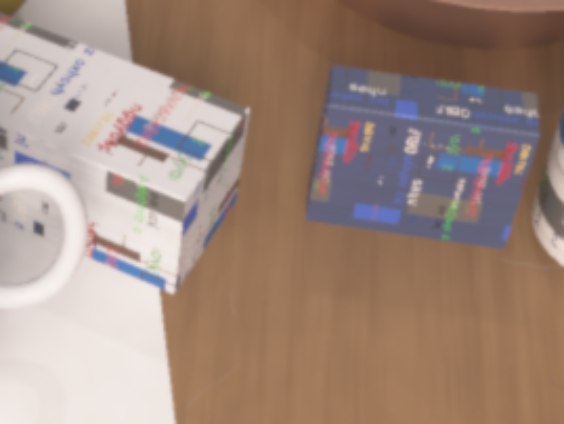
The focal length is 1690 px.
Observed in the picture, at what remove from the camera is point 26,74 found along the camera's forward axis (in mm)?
725

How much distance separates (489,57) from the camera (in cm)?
86.4

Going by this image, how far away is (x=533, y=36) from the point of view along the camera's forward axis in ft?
2.810

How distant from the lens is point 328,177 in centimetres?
74.8

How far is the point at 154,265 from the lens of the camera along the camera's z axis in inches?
28.32
